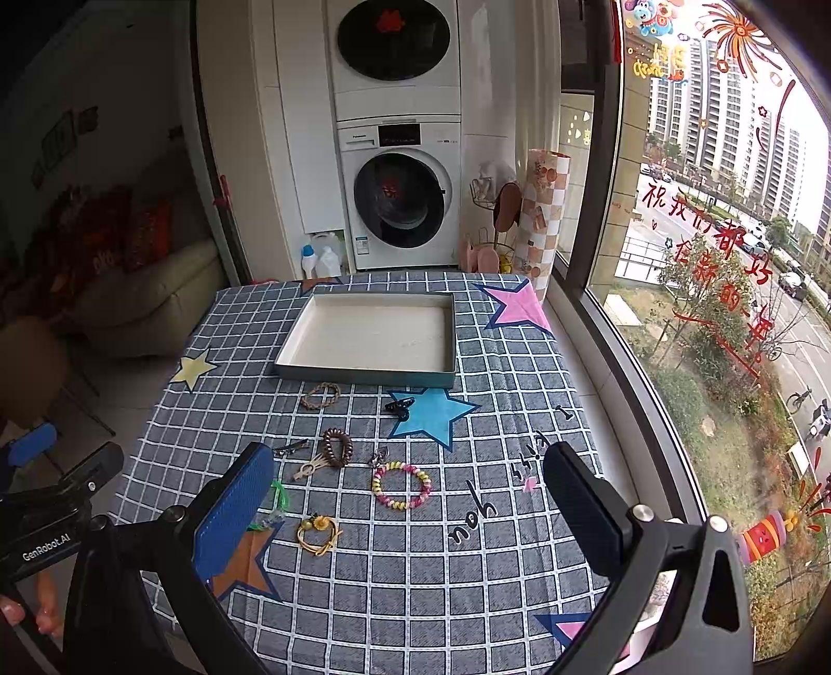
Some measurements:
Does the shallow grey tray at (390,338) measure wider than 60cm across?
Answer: no
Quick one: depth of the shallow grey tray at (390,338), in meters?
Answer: It's about 0.564m away.
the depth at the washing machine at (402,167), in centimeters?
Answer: Depth: 126.8cm.
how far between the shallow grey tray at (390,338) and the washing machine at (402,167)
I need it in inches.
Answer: Around 42.4in.
